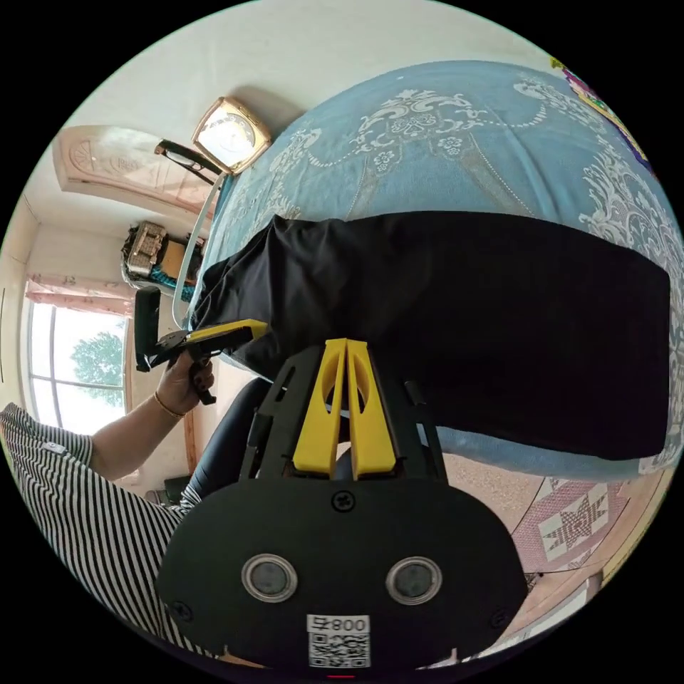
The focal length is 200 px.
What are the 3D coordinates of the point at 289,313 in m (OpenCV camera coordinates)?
(-0.065, -0.046, 0.251)

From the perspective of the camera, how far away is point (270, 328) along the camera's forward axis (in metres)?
0.276

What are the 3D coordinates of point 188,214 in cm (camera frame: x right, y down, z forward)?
(-126.1, -111.2, 114.5)

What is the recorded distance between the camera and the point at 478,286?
133 mm

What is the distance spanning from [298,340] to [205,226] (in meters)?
1.890

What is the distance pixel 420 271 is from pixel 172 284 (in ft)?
7.136

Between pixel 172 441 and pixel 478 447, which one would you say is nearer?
pixel 478 447

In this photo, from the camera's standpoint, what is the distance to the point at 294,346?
239 millimetres

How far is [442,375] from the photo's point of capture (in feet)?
0.473

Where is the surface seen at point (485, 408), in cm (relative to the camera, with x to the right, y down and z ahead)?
(10.9, 4.4, 12.3)

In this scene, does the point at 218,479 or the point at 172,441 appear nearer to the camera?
the point at 218,479

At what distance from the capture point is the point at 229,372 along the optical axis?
5.159 ft

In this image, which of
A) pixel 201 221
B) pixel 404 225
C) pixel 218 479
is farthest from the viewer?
pixel 201 221

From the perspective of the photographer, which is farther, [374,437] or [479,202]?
[479,202]

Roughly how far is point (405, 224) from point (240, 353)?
0.298m

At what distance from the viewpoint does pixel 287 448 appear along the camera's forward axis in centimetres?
6.2

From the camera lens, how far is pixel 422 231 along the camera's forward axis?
0.527 ft

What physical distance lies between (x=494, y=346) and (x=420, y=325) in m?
0.061

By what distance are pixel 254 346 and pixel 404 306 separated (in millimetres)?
227

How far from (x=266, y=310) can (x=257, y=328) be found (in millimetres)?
62

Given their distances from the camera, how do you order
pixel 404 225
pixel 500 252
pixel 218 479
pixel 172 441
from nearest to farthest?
1. pixel 500 252
2. pixel 404 225
3. pixel 218 479
4. pixel 172 441

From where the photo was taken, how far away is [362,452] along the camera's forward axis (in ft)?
0.206

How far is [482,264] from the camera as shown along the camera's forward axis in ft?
0.429
